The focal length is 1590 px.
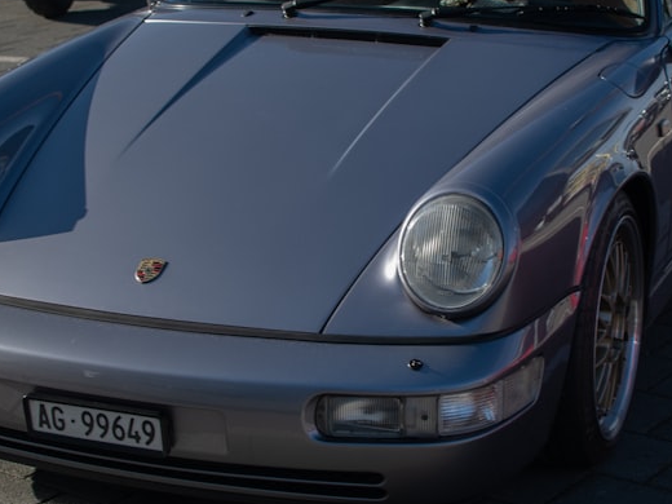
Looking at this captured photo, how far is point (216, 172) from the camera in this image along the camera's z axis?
389 centimetres

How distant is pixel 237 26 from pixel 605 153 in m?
1.26

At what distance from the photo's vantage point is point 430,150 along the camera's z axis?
3.85 metres

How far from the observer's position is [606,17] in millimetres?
4611

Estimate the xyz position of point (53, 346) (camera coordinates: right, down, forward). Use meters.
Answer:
(-0.61, 0.21, 3.48)

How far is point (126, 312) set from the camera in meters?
3.54

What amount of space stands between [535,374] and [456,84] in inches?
37.3

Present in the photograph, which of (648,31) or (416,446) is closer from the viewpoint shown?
(416,446)

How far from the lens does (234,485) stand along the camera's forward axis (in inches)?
136

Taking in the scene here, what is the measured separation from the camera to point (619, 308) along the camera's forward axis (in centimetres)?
422

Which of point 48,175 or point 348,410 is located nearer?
point 348,410

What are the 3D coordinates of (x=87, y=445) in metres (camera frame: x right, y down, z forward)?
(-0.55, 0.42, 3.53)

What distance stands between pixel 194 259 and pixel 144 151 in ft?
1.62

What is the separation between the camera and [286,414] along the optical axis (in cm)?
333

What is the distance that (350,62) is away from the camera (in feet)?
14.2

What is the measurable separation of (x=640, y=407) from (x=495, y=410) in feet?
3.84

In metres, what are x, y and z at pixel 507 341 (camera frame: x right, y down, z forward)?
(0.37, 0.19, 3.44)

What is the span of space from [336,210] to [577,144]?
63cm

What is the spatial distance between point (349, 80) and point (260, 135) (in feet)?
1.11

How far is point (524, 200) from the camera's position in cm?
356
